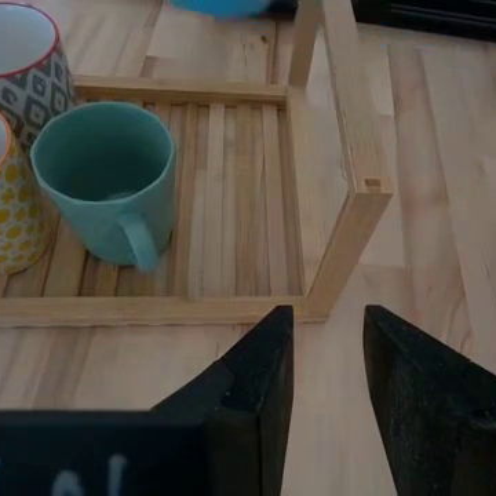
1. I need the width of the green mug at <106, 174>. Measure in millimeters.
81
